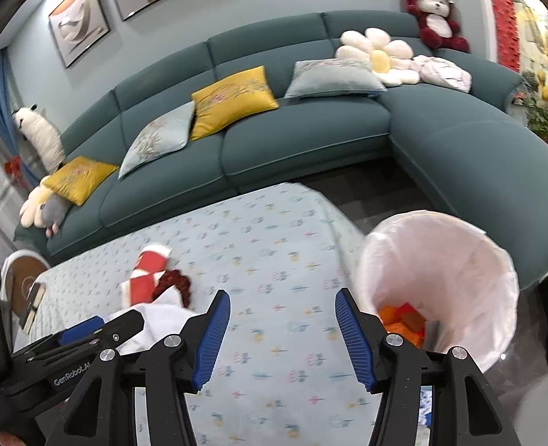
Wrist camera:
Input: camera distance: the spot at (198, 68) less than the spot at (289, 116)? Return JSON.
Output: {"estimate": false}
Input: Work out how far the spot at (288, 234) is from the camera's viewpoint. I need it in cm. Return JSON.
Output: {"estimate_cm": 39.9}
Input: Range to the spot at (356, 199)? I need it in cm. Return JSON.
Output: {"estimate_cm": 103.6}
